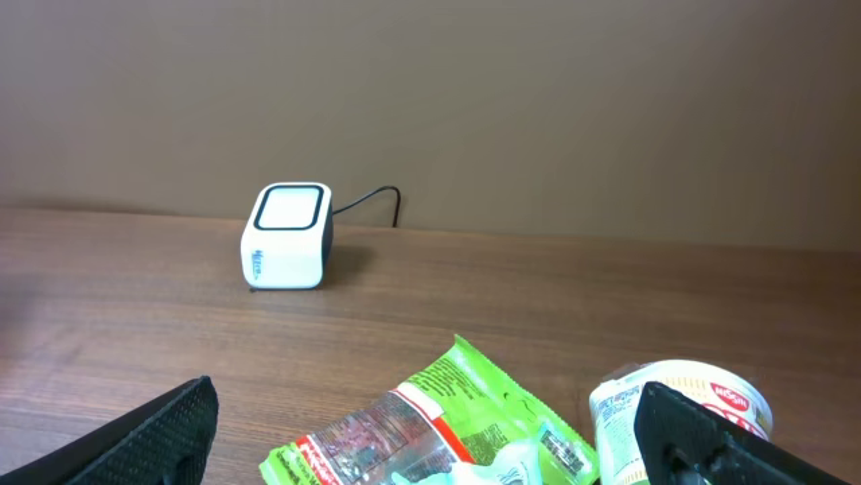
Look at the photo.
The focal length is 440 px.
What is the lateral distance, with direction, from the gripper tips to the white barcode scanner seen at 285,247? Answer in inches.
About 6.1in to the left.
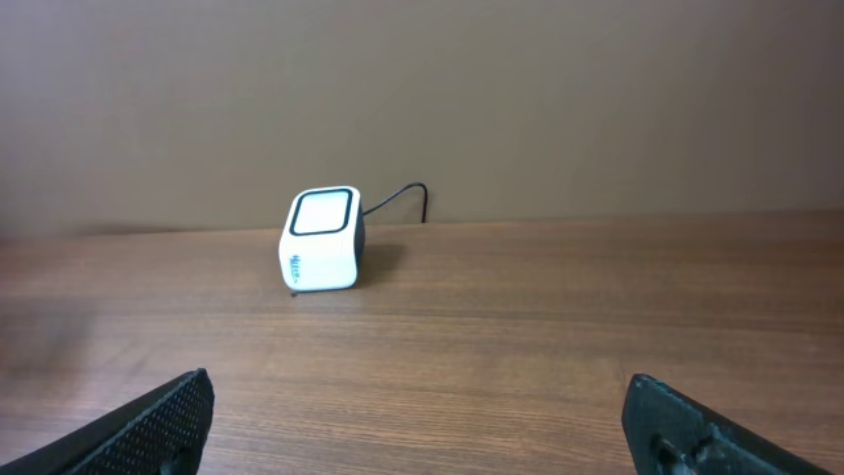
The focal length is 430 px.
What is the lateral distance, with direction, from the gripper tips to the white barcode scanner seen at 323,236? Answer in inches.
About 4.3in to the left.
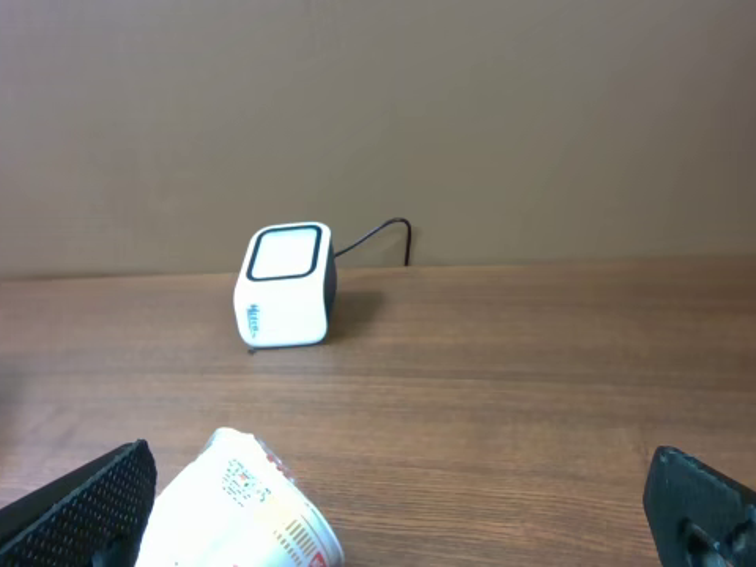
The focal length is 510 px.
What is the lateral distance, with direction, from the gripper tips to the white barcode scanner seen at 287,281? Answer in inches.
About 4.4in to the left.
